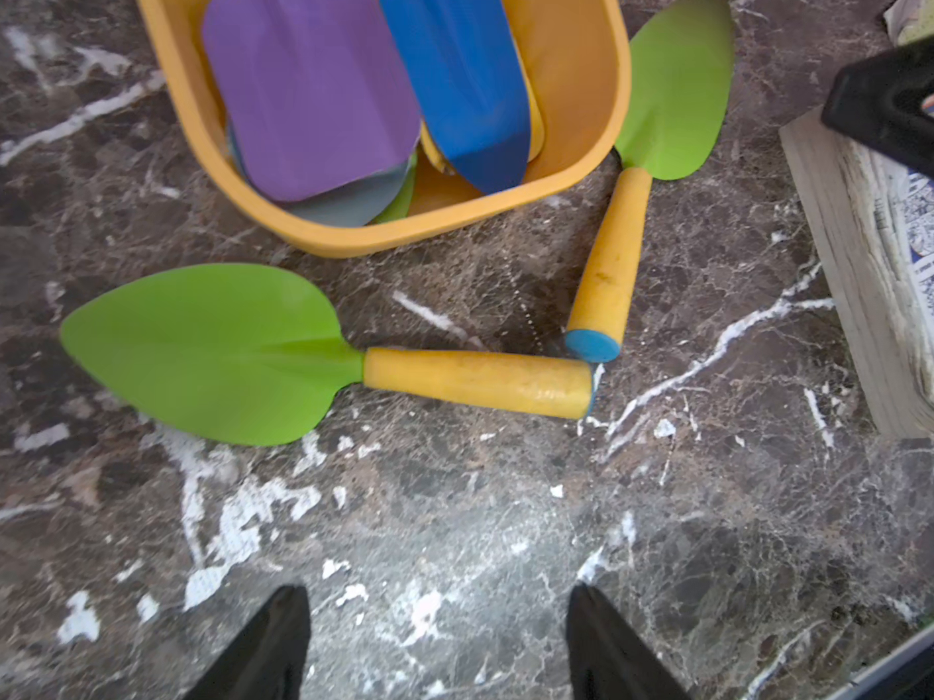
Q1. Still short of the purple shovel at [299, 42] after the jaws advance 11 cm straight ahead? Format: JSON
A1. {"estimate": true}

Q2. What vertical jog, in the tool frame, puts the fingertips in line with the purple shovel at [299, 42]? In cm, please. Format: JSON Use signs: + is up.
A2. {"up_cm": 11.3}

Q3. Determine if the purple shovel at [299, 42] is positioned left of the end effector. Format: JSON
A3. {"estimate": true}

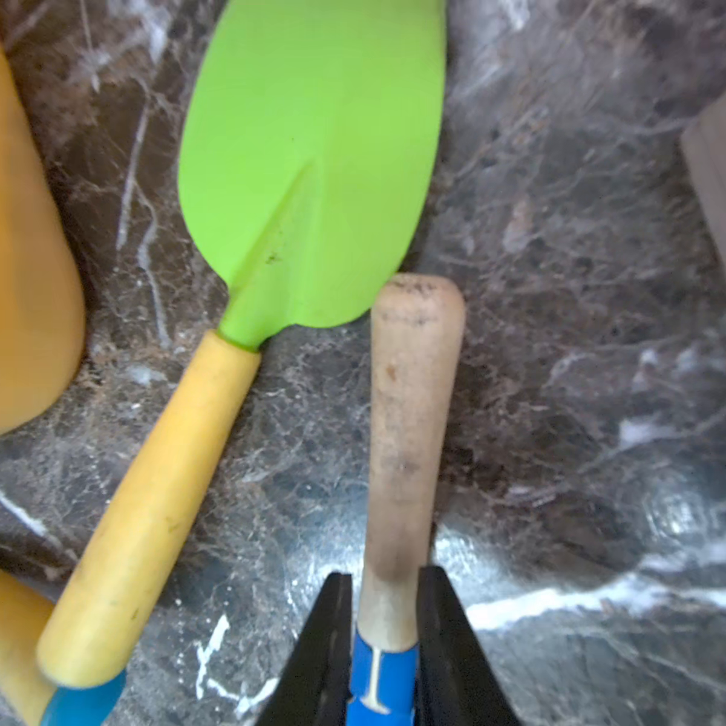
Q4. Still short of the bright green shovel at [314, 117] after the jaws advance 10 cm straight ahead? Format: JSON
A4. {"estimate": false}

Q5. What vertical jog, in the tool frame, puts the fingertips in line with the bright green shovel at [314, 117]? In cm, please. Format: JSON Count up as positive.
A5. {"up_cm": 9.4}

Q6. Determine if the bright green shovel at [314, 117] is positioned left of the end effector. Format: JSON
A6. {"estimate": true}

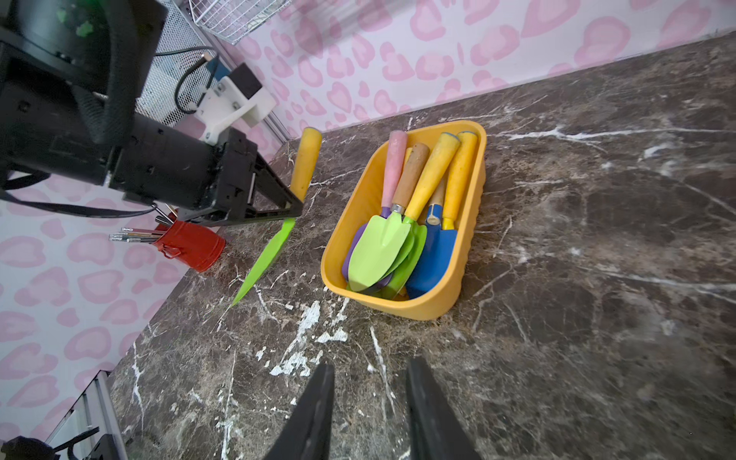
Q7. Still short of the longest yellow handle at [310, 142] after the jaws advance 50 cm straight ahead? Format: JSON
A7. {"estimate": false}

Q8. What vertical jog, in the tool frame, puts the fingertips in line with the longest yellow handle at [310, 142]? In cm, please. Format: JSON Positive means up.
A8. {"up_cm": 4.3}

Q9. Determine if the longest yellow handle at [310, 142] is positioned left of the end effector. Format: JSON
A9. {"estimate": true}

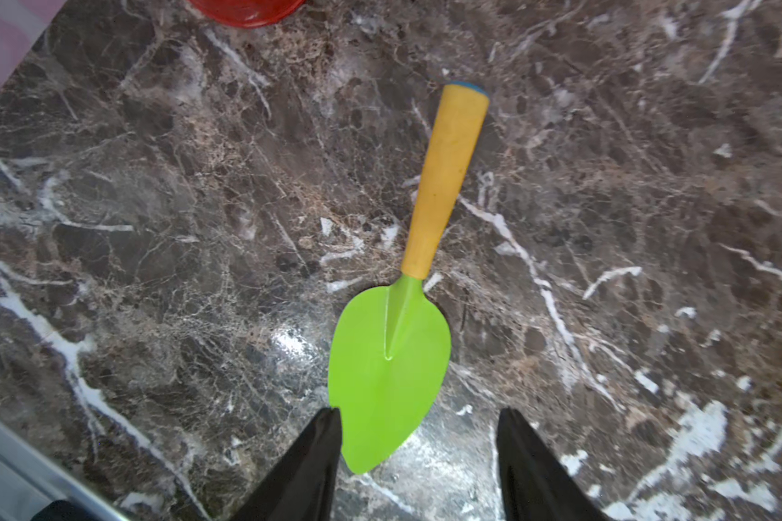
Q10. Still short of the shovel at [390, 347] after the jaws advance 10 cm straight ahead? Format: JSON
A10. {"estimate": false}

Q11. Determine if the shovel at [390, 347] is positioned left of the end effector. Format: JSON
A11. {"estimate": true}

